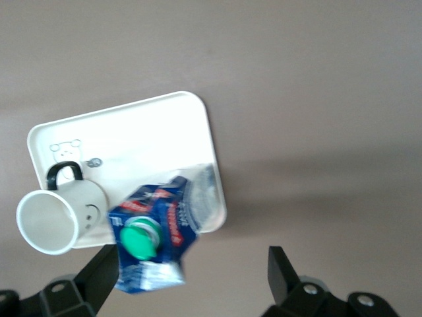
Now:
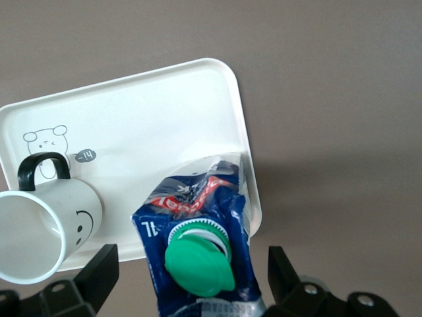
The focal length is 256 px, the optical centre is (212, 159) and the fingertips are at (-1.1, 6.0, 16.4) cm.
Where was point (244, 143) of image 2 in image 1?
[212, 156]
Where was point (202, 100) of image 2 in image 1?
[179, 123]
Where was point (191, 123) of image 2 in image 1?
[171, 140]
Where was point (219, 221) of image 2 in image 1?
[155, 219]
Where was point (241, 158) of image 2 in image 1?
[207, 168]
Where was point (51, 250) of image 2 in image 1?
[68, 232]
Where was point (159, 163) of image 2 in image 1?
[149, 169]
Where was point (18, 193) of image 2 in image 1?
[46, 192]
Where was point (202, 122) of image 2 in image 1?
[180, 139]
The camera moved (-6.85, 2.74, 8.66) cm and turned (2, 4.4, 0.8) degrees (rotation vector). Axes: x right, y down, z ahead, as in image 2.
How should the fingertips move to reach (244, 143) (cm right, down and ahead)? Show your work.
Match in image 1: (212, 156)
Lens distortion: small
Without the rotation = (212, 156) rotated by (-2, -4.4, -0.8) degrees = (192, 165)
Disparity in x = 192 − 244 = -52 px
Pixels from centre = 192 − 212 = -20 px
Depth = (focal length × move right − pixels from centre × move ahead) ÷ disparity = (256 × (-6.85) − (-20) × 8.66) ÷ (-52) = (-1753.6 − (-173.2)) ÷ (-52) = -1580.4 ÷ (-52) = 30.4 cm
Right of the camera = (x − centre x) × depth ÷ focal length = (244 − 212) × 30.4 ÷ 256 = 3.8 cm
Down from the camera = (y − centre y) × depth ÷ focal length = (143 − 159) × 30.4 ÷ 256 = -1.9 cm
From the fingertips = (right, down, depth) − fingertips = (3.8, -1.9, 30.4) − (-1.1, 6.0, 16.4) = (4.9, -7.9, 14.0) cm
Would the fingertips close on that exact spot? no
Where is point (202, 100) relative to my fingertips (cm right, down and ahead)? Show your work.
Match in image 1: (179, 123)
Lens distortion: small
Without the rotation = (179, 123) rotated by (-2, -4.4, -0.8) degrees = (159, 132)
Disparity in x = 159 − 202 = -43 px
Pixels from centre = 159 − 212 = -53 px
Depth = (focal length × move right − pixels from centre × move ahead) ÷ disparity = (256 × (-6.85) − (-53) × 8.66) ÷ (-43) = (-1753.6 − (-458.98)) ÷ (-43) = -1294.62 ÷ (-43) = 30.1 cm
Right of the camera = (x − centre x) × depth ÷ focal length = (202 − 212) × 30.1 ÷ 256 = -1.2 cm
Down from the camera = (y − centre y) × depth ÷ focal length = (100 − 159) × 30.1 ÷ 256 = -6.9 cm
From the fingertips = (right, down, depth) − fingertips = (-1.2, -6.9, 30.1) − (-1.1, 6.0, 16.4) = (-0.1, -12.9, 13.7) cm
Would the fingertips close on that exact spot? no
